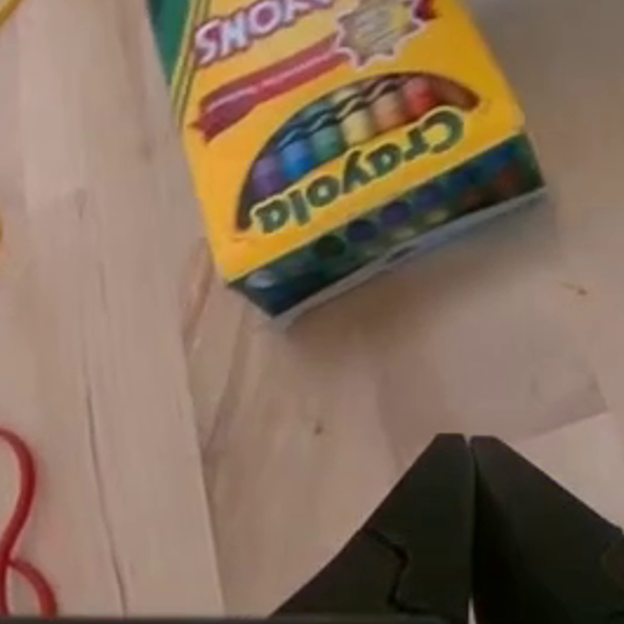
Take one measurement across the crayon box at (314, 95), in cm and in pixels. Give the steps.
True size ≈ 7.1 cm
Edge pixels: (187, 158), (470, 19)
Size in the image = √((470 - 187)² + (158 - 19)²) = 315 px
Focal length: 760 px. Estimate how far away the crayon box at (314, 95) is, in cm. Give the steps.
Depth = focal length × true size / size in the image = 760 × 7.1 / 315 = 17.1 cm
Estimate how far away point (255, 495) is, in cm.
17.2
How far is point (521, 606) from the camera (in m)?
0.07
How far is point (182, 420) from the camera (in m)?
0.18
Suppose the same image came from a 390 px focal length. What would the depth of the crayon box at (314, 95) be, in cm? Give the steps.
Depth = focal length × true size / size in the image = 390 × 7.1 / 315 = 8.8 cm
